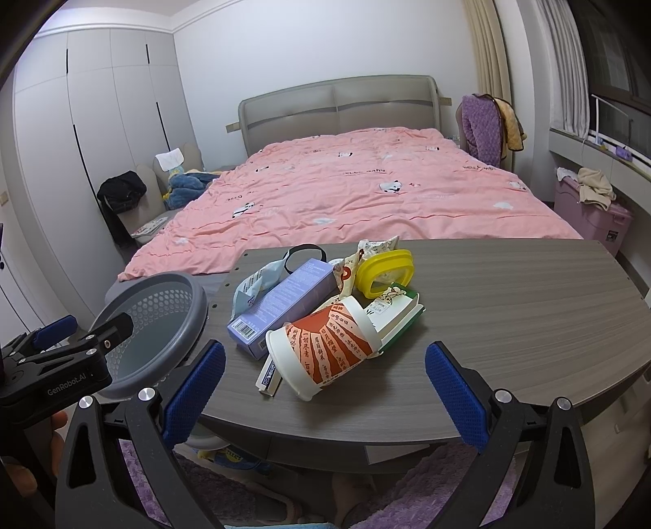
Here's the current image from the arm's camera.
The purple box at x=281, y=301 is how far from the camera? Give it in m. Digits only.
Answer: 0.287
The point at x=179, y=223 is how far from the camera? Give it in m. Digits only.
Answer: 1.026
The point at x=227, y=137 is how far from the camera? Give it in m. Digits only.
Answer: 2.281
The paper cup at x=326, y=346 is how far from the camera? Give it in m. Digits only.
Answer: 0.184
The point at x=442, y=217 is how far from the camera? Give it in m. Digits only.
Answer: 0.616
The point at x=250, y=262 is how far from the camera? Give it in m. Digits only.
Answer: 0.427
